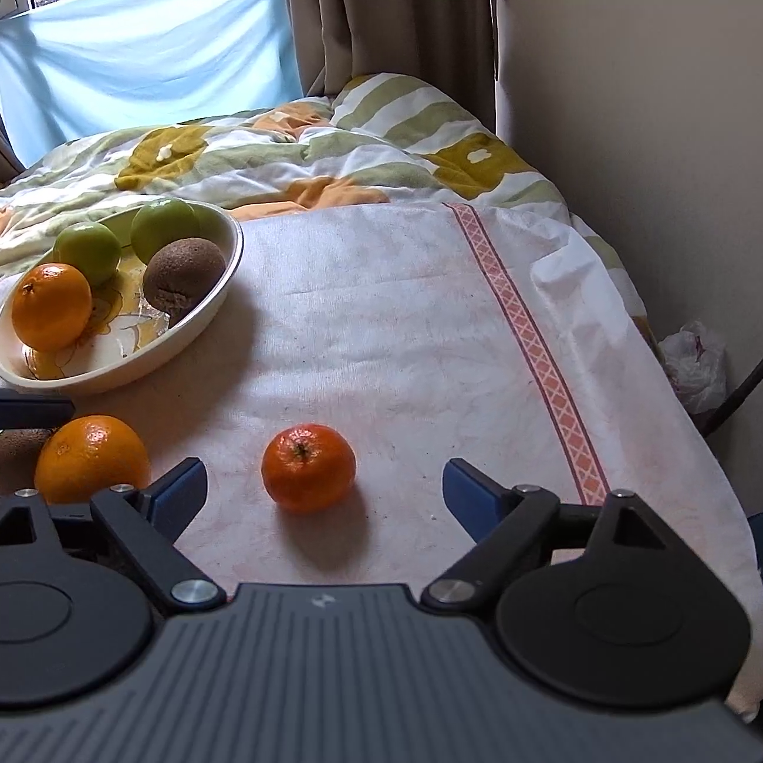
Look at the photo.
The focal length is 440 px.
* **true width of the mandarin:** 4 centimetres
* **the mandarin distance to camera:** 17 centimetres
